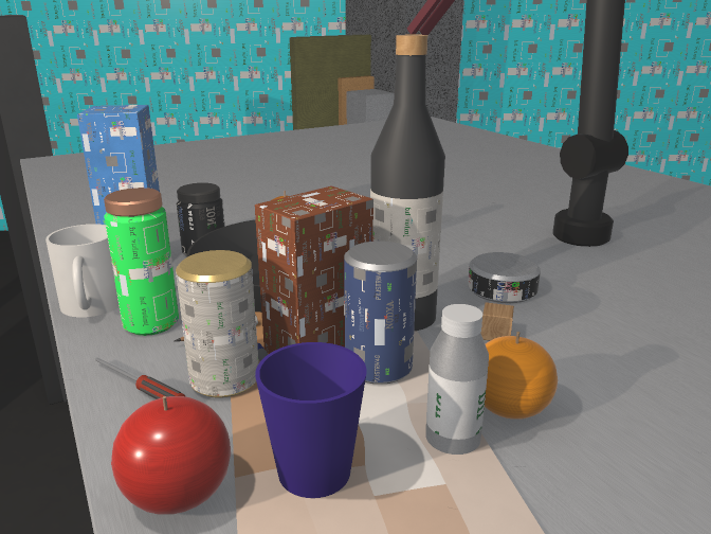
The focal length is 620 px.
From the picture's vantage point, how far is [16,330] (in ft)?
8.28

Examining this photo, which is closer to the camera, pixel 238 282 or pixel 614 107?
pixel 238 282

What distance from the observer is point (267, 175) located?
1.30 m

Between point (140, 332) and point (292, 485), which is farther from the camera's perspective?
point (140, 332)

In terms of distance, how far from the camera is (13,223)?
1801mm

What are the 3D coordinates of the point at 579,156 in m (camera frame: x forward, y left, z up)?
(0.882, -0.315, 0.156)

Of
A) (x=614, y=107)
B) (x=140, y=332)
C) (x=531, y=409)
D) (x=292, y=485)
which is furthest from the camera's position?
(x=614, y=107)

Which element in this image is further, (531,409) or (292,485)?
(531,409)

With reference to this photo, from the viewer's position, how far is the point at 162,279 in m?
0.65

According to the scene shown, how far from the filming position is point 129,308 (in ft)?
2.14

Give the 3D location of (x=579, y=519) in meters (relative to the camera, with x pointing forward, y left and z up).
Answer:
(0.436, -0.156, -0.176)

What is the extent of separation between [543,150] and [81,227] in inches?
43.81

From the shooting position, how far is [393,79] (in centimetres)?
279.3

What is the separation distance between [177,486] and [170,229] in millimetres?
647

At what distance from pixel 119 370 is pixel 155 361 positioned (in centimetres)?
4.0

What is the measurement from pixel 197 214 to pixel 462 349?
496 millimetres

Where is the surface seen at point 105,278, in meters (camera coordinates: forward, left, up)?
(0.706, 0.289, -0.013)

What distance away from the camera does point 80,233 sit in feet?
2.44

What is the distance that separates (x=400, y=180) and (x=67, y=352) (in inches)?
15.28

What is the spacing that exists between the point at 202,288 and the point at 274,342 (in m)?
0.13

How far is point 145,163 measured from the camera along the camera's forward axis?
772 millimetres

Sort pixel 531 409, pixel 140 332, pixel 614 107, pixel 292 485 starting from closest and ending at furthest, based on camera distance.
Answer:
pixel 292 485 < pixel 531 409 < pixel 140 332 < pixel 614 107

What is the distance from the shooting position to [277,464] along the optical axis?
45.0cm
